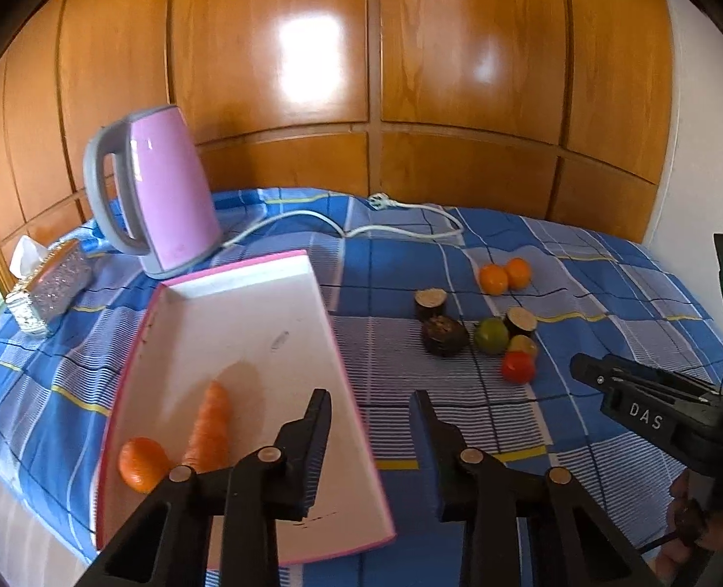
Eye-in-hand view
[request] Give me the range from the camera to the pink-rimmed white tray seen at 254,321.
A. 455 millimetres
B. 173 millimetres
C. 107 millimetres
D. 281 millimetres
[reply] D.
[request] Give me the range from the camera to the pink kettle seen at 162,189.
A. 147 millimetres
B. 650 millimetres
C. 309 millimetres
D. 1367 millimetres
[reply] C.
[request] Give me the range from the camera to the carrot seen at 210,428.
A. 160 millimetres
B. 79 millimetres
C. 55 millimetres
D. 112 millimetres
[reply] A.
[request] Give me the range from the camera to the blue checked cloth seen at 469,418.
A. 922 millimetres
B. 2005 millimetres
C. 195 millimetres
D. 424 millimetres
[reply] C.
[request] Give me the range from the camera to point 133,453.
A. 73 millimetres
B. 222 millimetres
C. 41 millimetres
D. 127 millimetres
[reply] D.
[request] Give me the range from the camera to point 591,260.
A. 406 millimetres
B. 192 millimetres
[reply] A.
